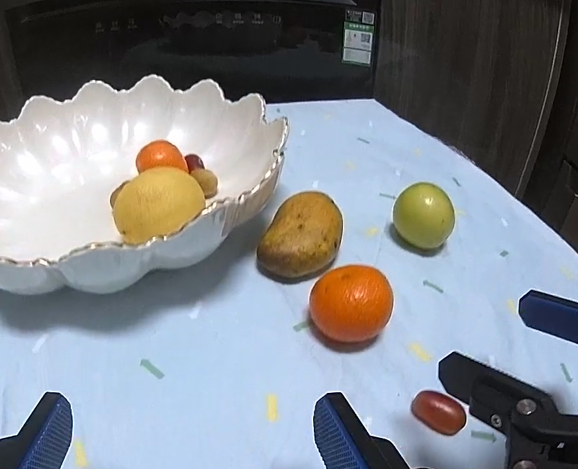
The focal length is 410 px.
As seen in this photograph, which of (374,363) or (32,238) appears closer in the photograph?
(374,363)

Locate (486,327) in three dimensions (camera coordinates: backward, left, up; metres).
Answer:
(-0.245, -0.135, -0.055)

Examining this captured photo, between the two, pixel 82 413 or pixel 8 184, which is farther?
pixel 8 184

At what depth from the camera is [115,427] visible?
0.164 m

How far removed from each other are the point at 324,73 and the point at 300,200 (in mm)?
384

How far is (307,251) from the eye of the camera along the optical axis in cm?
25.0

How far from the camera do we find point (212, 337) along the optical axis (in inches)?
8.62

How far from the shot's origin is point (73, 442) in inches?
6.00

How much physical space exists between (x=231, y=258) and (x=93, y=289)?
102 millimetres

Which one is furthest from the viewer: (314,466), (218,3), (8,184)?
(218,3)

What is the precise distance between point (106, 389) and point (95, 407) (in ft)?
0.038

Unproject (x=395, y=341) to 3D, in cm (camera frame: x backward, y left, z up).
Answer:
(-23.0, -6.5, -6.0)

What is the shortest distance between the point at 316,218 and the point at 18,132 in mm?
283

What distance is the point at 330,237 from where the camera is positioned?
260 mm

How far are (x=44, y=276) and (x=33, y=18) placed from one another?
0.570 metres

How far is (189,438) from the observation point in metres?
0.167

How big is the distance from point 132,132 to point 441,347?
0.329 metres

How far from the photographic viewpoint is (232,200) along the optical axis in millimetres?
204

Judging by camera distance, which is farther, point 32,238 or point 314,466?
point 32,238

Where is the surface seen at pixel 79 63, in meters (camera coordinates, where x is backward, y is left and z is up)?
(-0.558, 0.317, 0.293)

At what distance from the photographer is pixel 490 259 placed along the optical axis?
301mm

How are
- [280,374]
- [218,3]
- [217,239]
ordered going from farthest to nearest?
[218,3]
[217,239]
[280,374]

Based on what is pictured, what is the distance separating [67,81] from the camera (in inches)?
22.69
